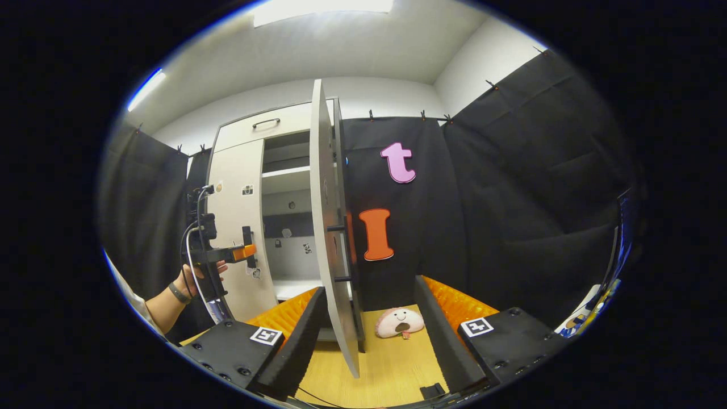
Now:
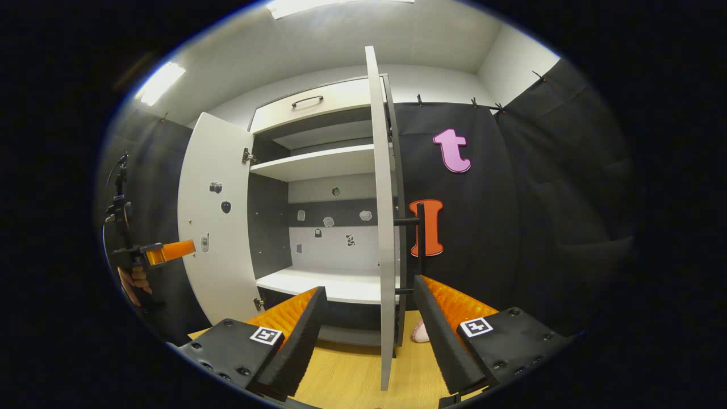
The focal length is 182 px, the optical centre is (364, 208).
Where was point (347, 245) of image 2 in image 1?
[305, 253]
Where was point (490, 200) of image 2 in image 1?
[435, 206]
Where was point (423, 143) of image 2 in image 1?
[371, 157]
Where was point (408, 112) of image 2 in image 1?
[359, 127]
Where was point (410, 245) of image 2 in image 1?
[362, 251]
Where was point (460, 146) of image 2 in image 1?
[405, 158]
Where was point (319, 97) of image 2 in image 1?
[276, 120]
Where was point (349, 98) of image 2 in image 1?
[302, 122]
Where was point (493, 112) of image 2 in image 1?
[441, 124]
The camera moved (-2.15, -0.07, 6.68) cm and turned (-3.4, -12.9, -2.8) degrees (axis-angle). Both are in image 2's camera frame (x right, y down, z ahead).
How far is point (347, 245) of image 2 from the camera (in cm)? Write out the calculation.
Same point in image 1: (305, 253)
Lens distortion: too large to triangulate
Depth by eye ≈ 52.2 cm
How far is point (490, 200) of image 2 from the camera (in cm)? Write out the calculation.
Same point in image 1: (435, 206)
Lens distortion: too large to triangulate
Depth by eye ≈ 55.9 cm
